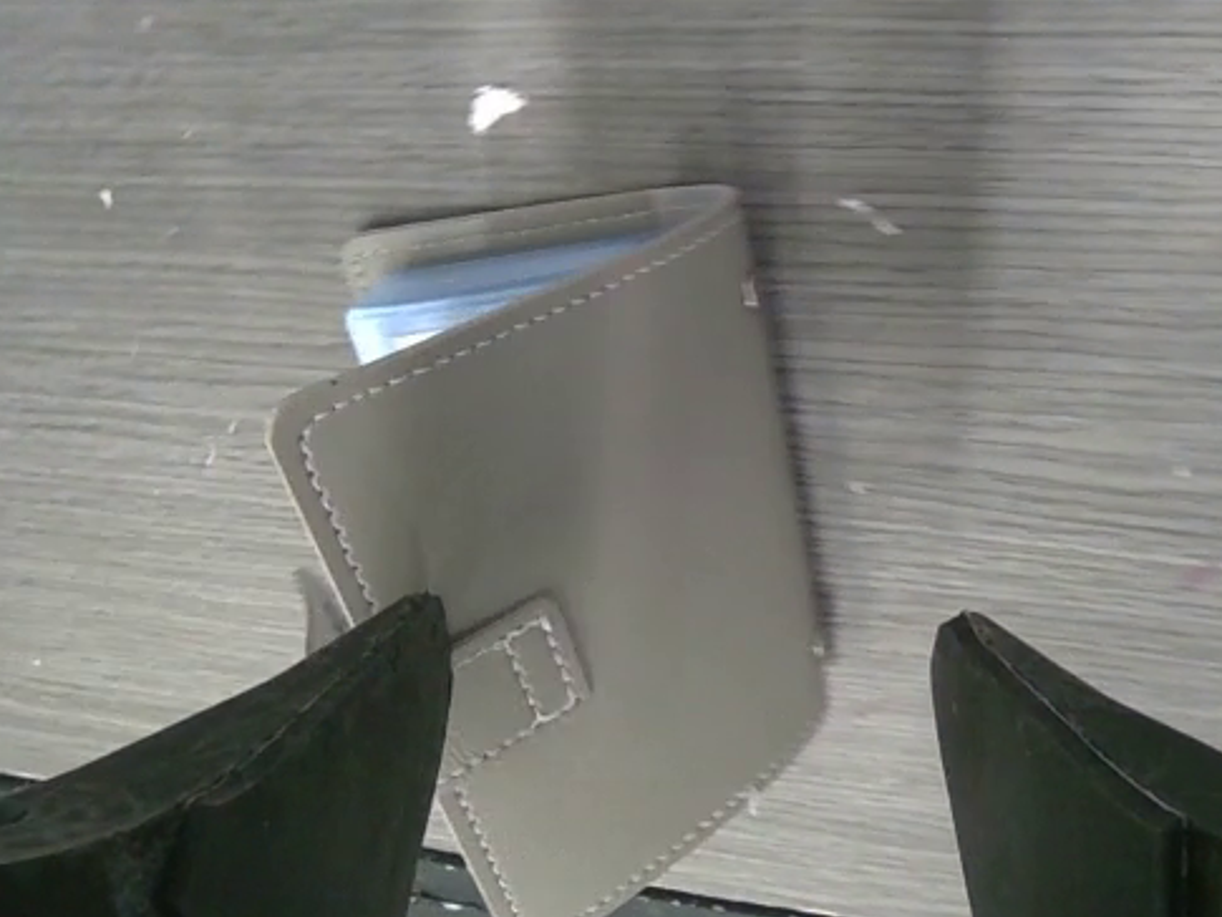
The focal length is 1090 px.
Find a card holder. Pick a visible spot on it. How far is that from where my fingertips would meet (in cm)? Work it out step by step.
Where the fingertips would meet: pixel (689, 624), depth ≈ 14.9 cm
Card holder: pixel (537, 469), depth ≈ 15.5 cm
Ahead = object depth - fingertip depth = 15.5 - 14.9 = 0.6 cm
Right of the fingertips ≈ -2.2 cm
Down from the fingertips ≈ -2.1 cm
Straight-line distance = sqrt(ahead^2 + right^2 + down^2) = sqrt(0.6^2 + (-2.2)^2 + (-2.1)^2) = 3.1 cm
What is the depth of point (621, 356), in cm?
16.1
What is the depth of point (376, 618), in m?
0.133
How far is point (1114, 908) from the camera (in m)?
0.083
